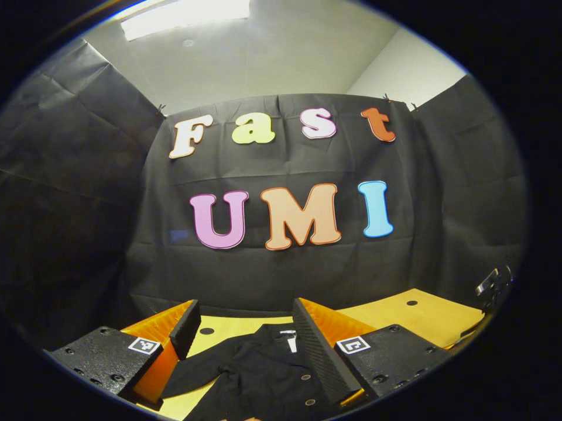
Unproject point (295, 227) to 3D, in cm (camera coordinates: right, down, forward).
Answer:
(6.4, 7.9, 77.8)

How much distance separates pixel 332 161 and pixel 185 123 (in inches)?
36.87

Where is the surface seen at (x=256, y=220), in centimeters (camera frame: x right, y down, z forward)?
(-10.4, 5.0, 79.4)

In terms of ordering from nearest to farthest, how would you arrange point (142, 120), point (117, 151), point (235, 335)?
point (235, 335)
point (117, 151)
point (142, 120)

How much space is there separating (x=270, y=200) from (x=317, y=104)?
27.61 inches

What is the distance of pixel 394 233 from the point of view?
73.2 cm

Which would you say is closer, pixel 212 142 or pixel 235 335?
pixel 235 335

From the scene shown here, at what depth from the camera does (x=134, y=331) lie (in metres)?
0.06

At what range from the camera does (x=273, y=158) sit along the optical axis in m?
0.85

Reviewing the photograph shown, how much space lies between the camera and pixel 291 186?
809 millimetres

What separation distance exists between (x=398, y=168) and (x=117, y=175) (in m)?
1.35

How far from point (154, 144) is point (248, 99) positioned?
2.216 feet

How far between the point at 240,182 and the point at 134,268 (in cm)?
77.2

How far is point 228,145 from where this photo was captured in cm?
89.6

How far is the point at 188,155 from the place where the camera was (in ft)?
2.98

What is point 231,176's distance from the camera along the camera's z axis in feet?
2.78

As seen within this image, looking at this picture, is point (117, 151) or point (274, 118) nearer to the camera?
point (117, 151)

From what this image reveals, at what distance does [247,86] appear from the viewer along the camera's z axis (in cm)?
141.2

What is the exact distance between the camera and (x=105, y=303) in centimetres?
44.3

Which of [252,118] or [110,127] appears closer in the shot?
[110,127]

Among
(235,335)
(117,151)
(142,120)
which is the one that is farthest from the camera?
(142,120)

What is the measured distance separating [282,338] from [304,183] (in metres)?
0.69

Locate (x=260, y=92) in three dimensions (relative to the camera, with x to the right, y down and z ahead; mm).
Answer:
(-140, -1362, 1514)
